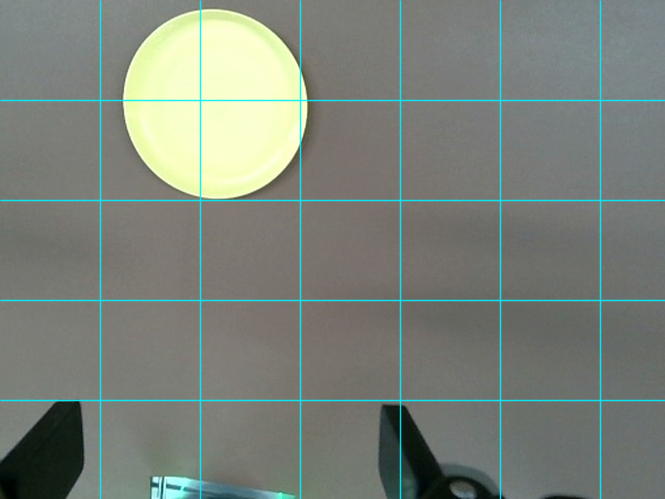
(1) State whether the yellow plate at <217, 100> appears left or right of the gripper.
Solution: Left.
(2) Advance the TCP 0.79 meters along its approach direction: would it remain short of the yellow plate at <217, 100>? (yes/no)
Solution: No.
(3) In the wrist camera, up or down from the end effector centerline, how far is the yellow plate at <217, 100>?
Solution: Up by 0.152 meters.
